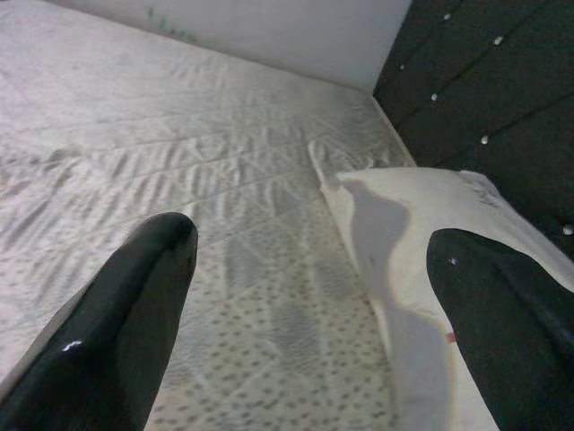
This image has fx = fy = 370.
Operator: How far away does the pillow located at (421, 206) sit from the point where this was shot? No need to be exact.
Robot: Roughly 55 centimeters
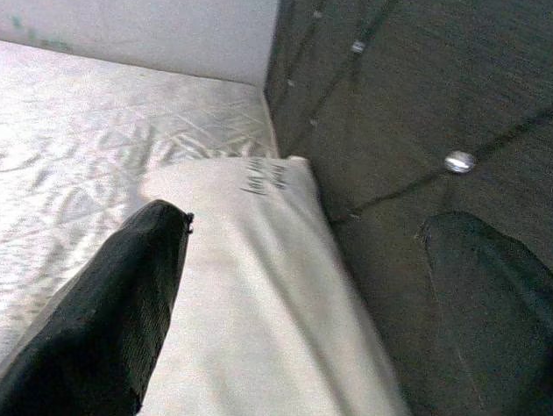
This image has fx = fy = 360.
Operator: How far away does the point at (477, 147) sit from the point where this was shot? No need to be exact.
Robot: Roughly 27 centimeters
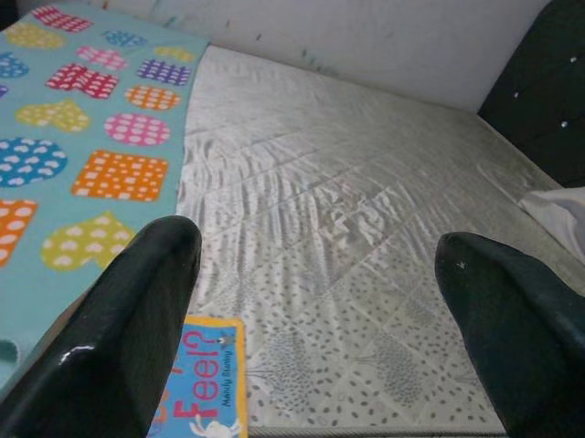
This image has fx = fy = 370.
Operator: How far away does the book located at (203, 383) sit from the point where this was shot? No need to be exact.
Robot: Roughly 39 centimeters
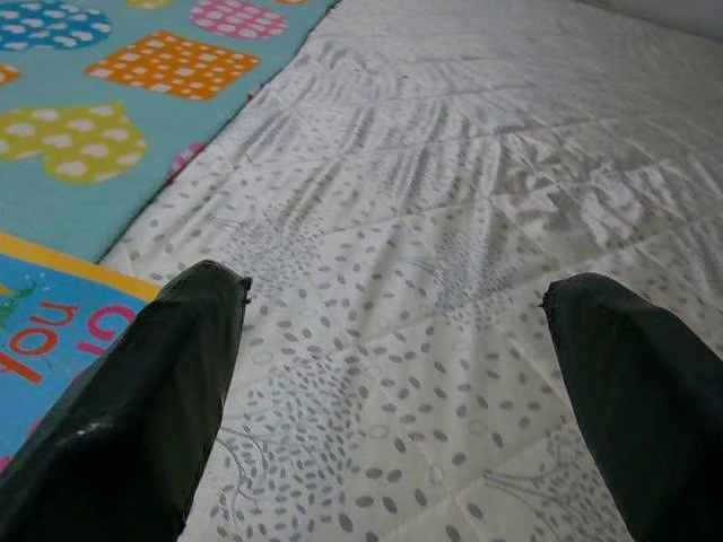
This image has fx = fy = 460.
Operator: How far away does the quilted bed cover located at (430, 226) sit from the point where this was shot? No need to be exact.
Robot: Roughly 37 centimeters
